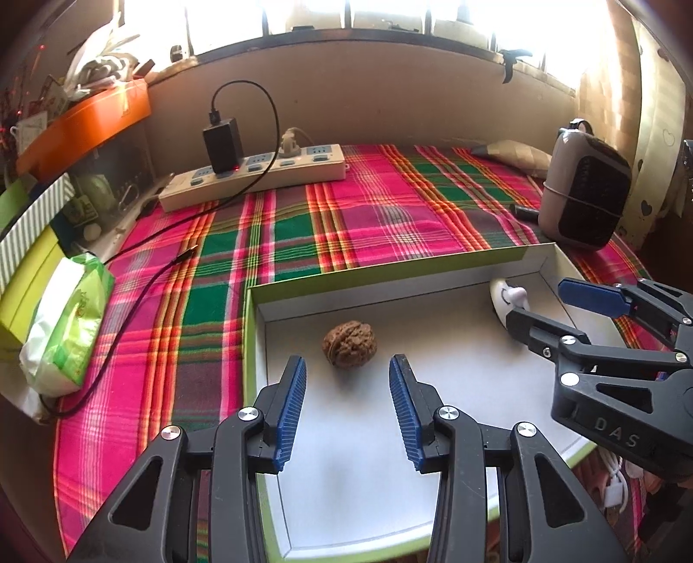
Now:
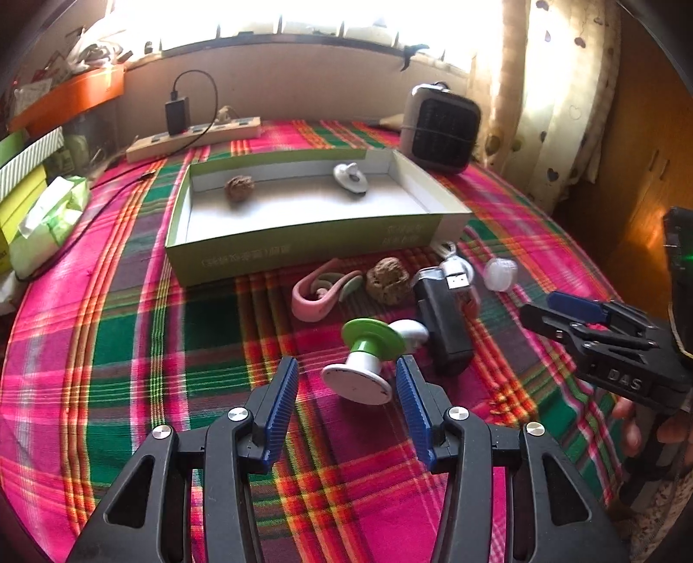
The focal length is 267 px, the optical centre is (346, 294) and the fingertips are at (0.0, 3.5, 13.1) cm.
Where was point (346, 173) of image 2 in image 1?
[512, 306]
